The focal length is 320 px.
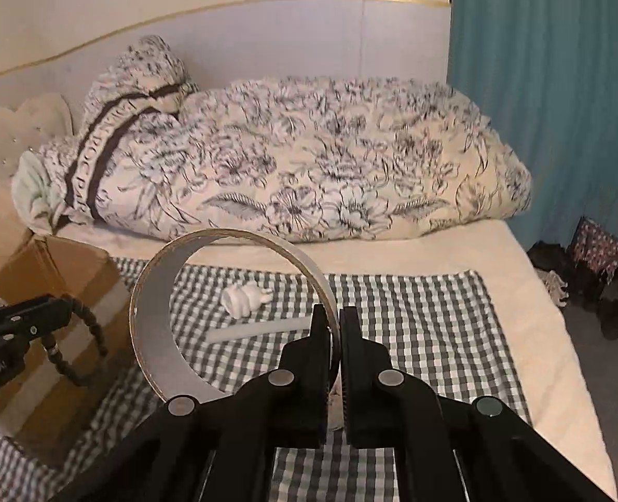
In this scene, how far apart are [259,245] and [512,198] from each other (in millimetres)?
567

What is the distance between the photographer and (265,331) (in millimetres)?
450

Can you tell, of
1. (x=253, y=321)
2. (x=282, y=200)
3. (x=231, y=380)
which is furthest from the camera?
(x=282, y=200)

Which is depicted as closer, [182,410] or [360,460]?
[182,410]

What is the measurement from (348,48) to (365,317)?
103.0cm

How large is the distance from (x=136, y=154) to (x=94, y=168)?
11.8 cm

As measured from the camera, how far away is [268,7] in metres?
0.972

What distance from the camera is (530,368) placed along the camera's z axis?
1.090ft

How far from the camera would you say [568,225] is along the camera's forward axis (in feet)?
4.316

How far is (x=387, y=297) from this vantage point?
47.2 cm

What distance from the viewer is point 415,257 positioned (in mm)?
566

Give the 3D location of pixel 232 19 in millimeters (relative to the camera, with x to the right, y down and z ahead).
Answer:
(-331, -919, 1017)

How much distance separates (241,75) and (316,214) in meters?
0.910

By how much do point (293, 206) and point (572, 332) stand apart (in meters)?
1.346

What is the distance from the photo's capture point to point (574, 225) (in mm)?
1309

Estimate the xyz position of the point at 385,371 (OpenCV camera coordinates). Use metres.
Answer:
(0.020, 0.033, 0.081)

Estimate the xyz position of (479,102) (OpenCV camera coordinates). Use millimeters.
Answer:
(689, -603, 1067)

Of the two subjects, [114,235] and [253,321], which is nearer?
[253,321]

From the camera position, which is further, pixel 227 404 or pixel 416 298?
pixel 416 298

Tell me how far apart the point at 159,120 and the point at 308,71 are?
2.219 feet

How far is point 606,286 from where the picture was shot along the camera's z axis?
105.5cm

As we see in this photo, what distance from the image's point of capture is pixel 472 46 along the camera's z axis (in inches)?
37.10

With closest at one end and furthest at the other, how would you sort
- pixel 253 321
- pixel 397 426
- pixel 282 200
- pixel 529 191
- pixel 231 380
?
pixel 397 426
pixel 231 380
pixel 253 321
pixel 282 200
pixel 529 191
